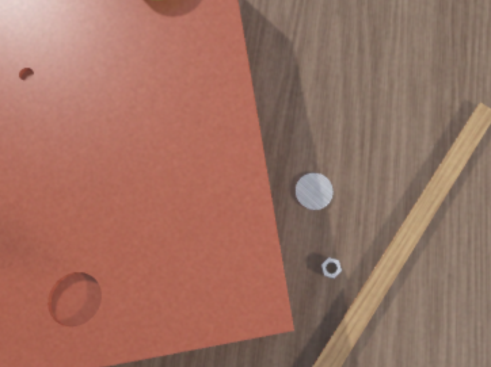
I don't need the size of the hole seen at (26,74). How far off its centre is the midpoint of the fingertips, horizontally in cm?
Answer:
19.5cm
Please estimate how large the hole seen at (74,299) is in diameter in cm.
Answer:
2.3cm
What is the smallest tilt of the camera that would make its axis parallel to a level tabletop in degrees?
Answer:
74°
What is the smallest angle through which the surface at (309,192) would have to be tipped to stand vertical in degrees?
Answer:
90°
